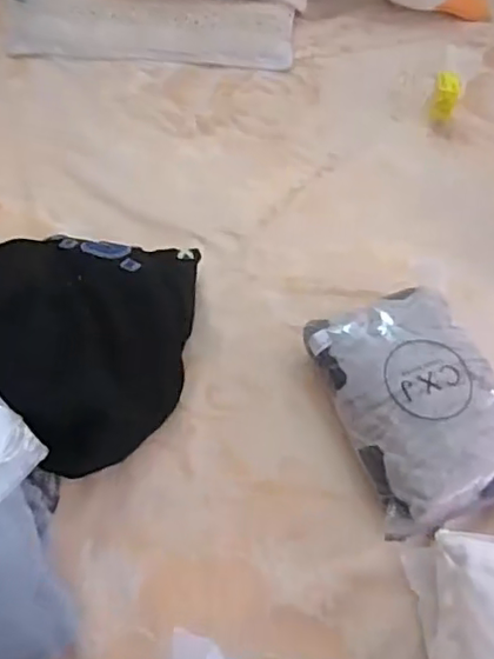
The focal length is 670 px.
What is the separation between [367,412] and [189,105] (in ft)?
2.844

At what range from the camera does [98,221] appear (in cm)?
124.9

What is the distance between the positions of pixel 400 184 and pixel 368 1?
0.622 m

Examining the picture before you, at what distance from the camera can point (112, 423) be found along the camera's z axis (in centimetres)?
105.9

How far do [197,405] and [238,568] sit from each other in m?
0.252

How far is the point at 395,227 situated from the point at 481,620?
79.0 cm

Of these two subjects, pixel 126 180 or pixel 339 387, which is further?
pixel 126 180

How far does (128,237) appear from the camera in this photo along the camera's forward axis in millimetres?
1246

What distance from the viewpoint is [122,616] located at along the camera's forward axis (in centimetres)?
93.4

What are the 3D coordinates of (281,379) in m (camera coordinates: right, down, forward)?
(0.057, 0.081, 1.131)

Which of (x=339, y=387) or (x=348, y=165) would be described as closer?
(x=339, y=387)

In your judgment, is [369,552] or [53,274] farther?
[53,274]

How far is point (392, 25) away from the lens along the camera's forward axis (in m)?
1.681

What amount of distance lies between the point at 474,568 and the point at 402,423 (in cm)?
21.8

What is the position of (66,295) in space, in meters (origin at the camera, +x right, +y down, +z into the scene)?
(-0.305, -0.058, 1.118)

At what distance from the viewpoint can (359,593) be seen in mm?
974

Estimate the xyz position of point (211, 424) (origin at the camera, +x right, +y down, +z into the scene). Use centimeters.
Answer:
(-5.8, 14.8, 107.6)

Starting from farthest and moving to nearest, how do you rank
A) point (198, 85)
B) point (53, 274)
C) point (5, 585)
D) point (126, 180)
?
point (198, 85), point (126, 180), point (53, 274), point (5, 585)

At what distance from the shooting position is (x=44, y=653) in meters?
0.895

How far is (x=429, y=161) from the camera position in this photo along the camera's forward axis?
1460 millimetres

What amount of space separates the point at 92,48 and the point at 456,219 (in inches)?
35.83

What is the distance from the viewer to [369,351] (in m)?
1.059

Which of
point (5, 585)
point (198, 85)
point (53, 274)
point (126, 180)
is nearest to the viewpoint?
point (5, 585)
